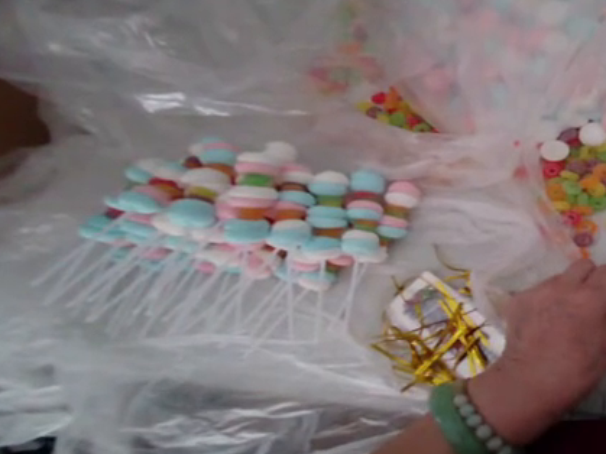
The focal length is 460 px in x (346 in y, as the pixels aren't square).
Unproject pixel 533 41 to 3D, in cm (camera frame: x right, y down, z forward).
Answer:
(15.5, -18.6, 30.9)

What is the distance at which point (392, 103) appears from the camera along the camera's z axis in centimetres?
45.3

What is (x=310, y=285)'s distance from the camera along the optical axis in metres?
0.44

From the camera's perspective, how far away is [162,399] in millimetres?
434

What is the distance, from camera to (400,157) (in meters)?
0.38

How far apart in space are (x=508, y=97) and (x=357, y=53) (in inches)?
7.99

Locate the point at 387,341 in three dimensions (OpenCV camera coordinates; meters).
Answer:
(0.062, 0.124, 0.393)

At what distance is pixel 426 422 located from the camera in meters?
0.29

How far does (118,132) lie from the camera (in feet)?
1.58

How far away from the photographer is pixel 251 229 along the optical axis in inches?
15.55

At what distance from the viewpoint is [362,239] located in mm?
395

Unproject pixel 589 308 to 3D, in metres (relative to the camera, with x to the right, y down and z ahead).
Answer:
(0.154, 0.067, 0.236)

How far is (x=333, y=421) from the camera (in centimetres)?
35.8
